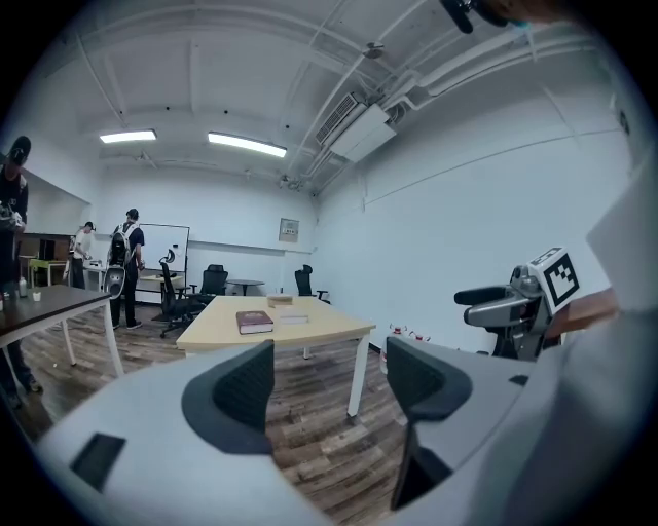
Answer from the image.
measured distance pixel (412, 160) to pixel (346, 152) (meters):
0.98
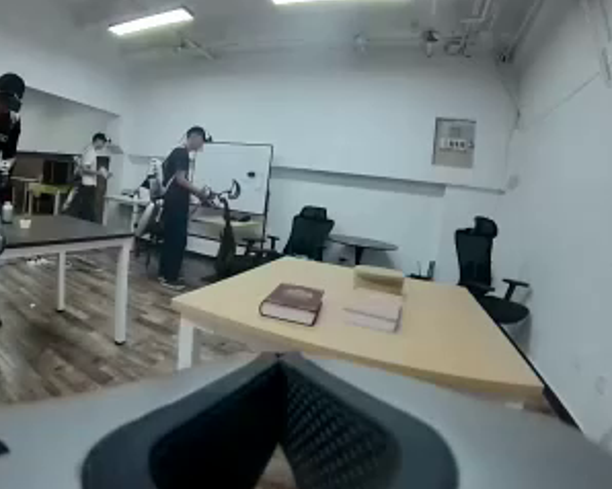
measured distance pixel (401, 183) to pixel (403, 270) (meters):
1.00
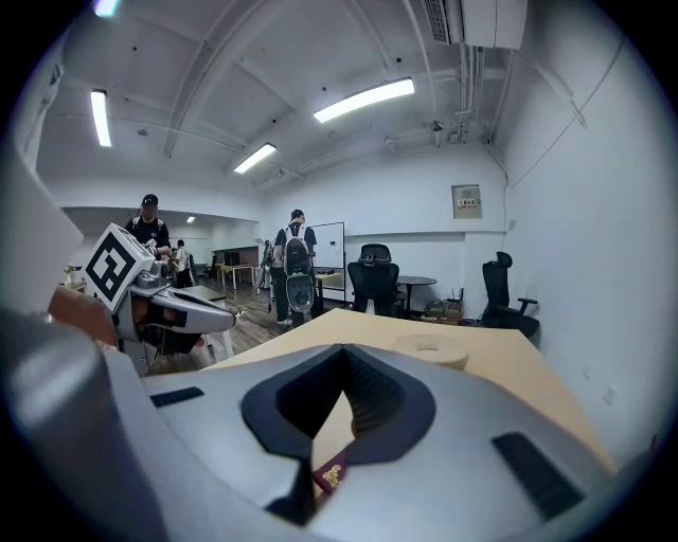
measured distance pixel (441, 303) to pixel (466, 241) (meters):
1.03
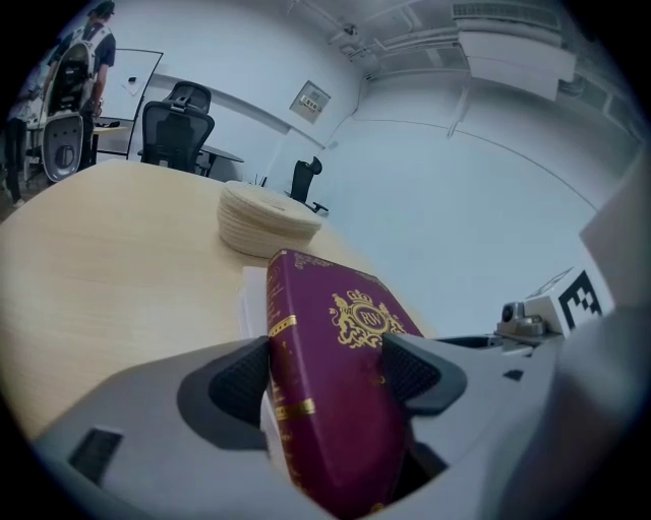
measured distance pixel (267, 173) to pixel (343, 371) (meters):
2.73
